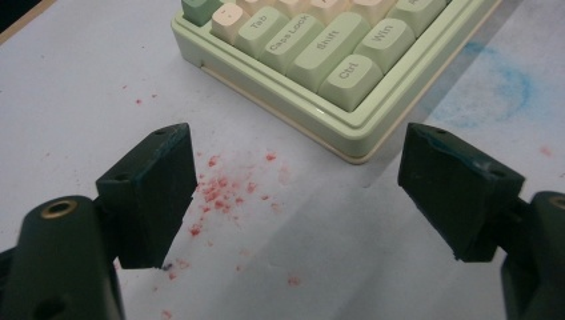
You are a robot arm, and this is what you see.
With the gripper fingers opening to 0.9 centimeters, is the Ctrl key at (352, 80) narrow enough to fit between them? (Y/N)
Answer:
N.
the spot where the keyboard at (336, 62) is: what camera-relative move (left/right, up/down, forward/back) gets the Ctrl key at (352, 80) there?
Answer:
Left 0.4 centimeters, up 1.1 centimeters and forward 1.0 centimeters.
